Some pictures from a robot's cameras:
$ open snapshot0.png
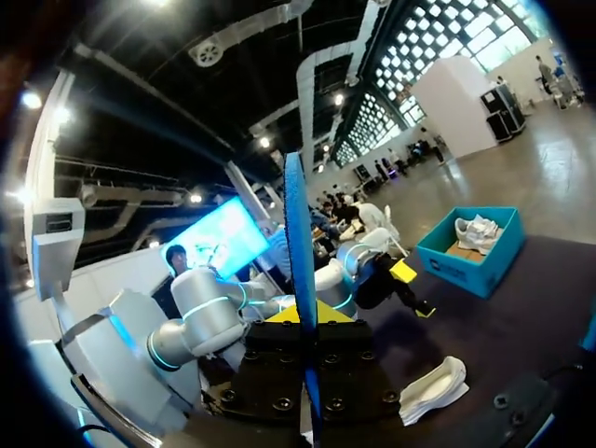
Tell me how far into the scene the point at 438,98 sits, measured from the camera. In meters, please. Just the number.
3.62
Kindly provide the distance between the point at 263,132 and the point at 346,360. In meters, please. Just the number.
7.08
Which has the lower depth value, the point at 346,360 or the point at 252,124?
point at 346,360
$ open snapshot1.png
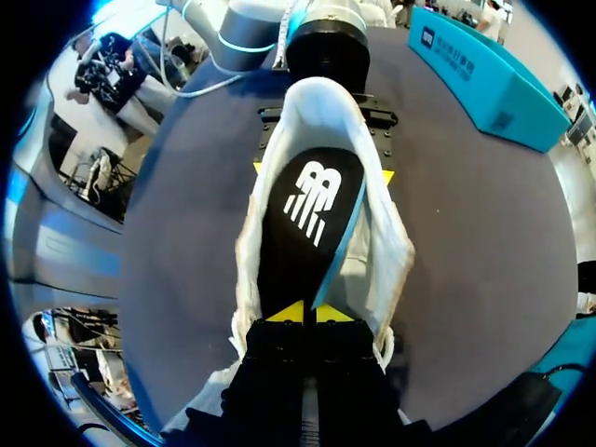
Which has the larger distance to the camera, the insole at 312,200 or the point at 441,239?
point at 441,239
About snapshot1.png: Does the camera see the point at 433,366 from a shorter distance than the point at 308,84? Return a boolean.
False
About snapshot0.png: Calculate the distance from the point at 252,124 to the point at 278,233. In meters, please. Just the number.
4.33
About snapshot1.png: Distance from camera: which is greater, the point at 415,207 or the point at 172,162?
point at 172,162
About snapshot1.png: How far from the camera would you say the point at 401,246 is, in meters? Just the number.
0.09
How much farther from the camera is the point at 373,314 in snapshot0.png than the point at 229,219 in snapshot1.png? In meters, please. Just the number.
0.53
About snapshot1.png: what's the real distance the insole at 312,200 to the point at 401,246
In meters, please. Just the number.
0.06
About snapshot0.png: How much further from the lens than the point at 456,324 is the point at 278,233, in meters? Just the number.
2.92
